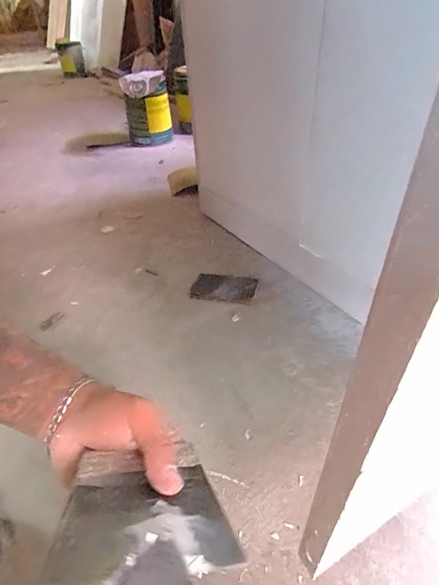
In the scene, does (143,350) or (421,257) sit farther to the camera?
(143,350)

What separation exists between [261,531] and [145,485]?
0.170 meters

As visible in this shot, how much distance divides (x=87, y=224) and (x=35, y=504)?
64.1 cm

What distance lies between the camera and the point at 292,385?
0.475 metres

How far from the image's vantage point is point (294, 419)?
1.426 feet

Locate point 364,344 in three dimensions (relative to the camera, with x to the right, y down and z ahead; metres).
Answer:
(0.049, 0.017, 0.118)

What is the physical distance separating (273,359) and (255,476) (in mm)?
162

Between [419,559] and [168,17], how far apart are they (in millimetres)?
2524

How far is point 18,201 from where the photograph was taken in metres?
0.971

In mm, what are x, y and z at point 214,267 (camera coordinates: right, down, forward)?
(-9, -49, 699)

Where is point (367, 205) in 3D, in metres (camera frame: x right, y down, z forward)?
(0.219, -0.128, 0.520)

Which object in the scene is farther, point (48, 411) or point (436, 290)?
point (48, 411)

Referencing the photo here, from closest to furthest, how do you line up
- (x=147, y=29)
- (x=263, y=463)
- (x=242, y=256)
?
(x=263, y=463), (x=242, y=256), (x=147, y=29)

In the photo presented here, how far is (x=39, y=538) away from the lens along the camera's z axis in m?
0.349

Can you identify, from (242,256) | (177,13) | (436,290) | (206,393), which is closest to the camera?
(436,290)

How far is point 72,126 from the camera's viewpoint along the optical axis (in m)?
1.680

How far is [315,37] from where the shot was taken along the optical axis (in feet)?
1.328

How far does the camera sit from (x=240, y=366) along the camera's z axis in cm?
49.9

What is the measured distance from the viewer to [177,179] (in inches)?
39.88

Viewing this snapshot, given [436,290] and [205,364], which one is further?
[205,364]

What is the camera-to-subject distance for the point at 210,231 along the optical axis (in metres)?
0.815

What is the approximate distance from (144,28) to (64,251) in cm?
216.7

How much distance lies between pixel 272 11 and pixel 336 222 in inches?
11.71
